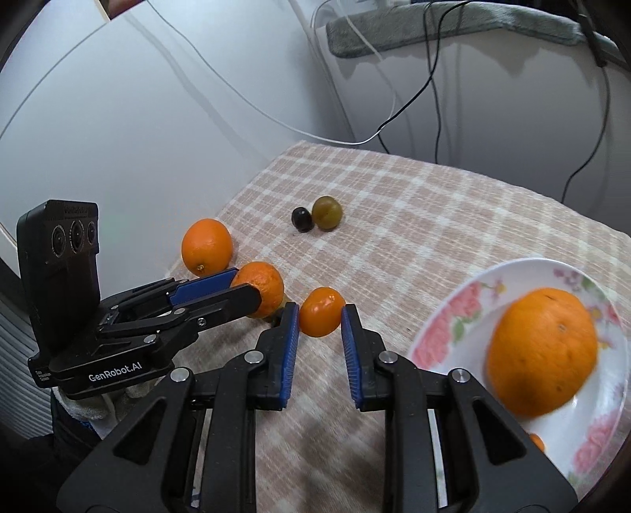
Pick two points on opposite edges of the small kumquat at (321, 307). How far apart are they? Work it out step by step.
True size ≈ 3.0 cm
Endpoints: (314, 337), (327, 286)
Size in pixels = √((327 − 314)² + (337 − 286)²) = 53 px
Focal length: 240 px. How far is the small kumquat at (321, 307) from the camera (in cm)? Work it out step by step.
Depth = focal length × true size ÷ size in pixels = 240 × 3.0 ÷ 53 = 13.6 cm
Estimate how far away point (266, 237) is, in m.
0.290
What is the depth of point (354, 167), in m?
0.309
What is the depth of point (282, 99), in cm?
38.5
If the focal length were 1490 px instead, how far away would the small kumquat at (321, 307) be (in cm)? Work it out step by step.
Depth = focal length × true size ÷ size in pixels = 1490 × 3.0 ÷ 53 = 84.3 cm
